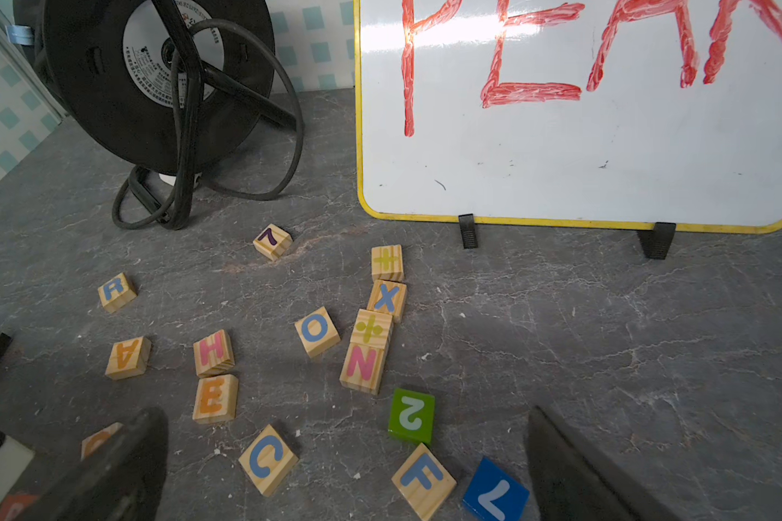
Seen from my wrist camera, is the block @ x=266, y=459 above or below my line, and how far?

Down: 16.8 cm

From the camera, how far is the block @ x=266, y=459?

Roughly 26.2 cm

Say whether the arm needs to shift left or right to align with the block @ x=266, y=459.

Left

